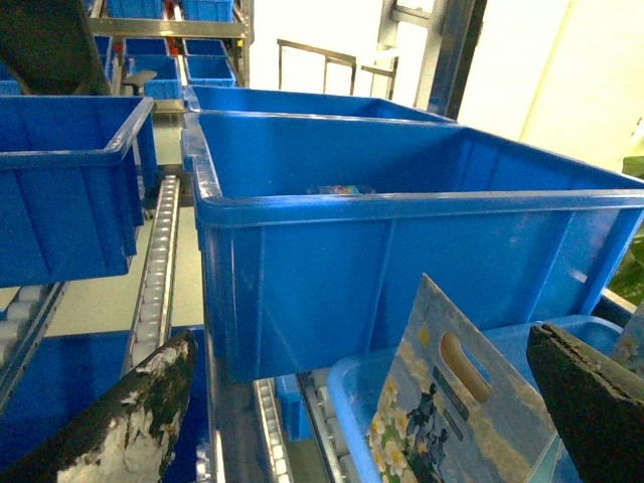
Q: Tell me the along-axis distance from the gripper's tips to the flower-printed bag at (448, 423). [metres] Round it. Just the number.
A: 0.08
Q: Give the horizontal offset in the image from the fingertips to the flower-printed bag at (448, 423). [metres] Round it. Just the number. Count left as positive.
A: -0.06
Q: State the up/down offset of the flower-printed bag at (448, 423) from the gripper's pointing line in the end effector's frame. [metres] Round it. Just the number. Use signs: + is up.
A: -0.14
